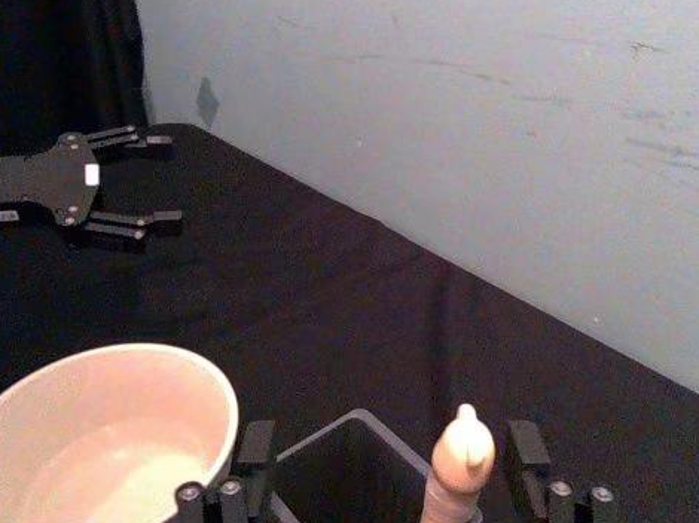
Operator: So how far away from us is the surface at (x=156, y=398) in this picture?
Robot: 13.6 inches
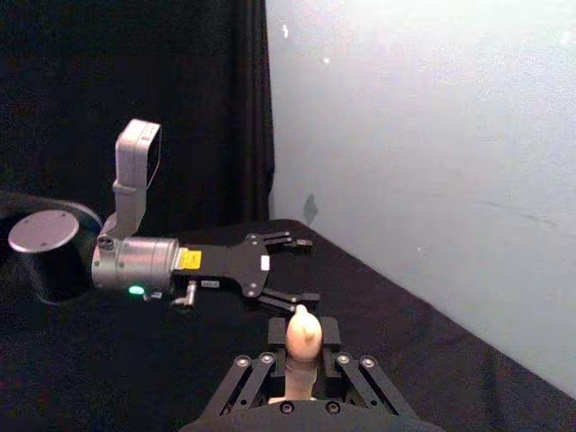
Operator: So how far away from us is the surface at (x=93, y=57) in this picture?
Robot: 30.5 inches
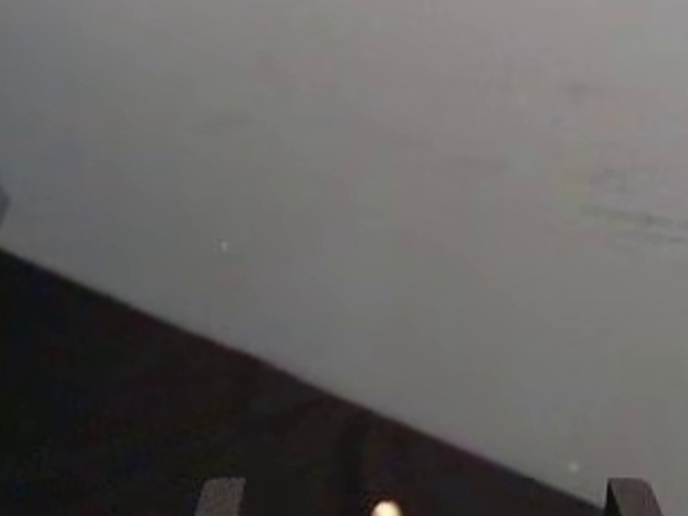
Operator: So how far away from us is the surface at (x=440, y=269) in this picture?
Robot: 20.4 inches
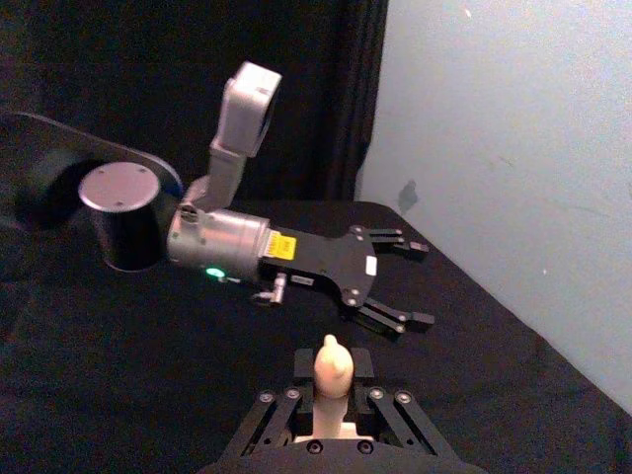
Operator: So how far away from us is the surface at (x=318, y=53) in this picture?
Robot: 33.5 inches
